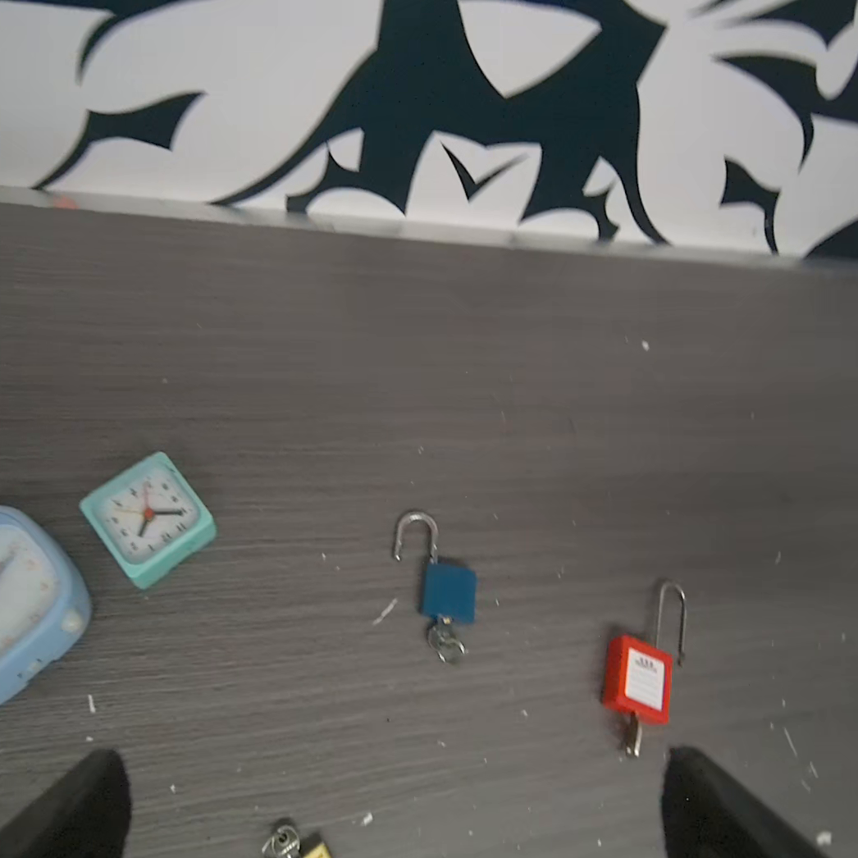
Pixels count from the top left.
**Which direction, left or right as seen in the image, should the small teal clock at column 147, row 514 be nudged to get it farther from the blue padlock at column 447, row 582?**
left

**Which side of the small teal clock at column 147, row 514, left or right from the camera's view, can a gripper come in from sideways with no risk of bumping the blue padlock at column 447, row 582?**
left

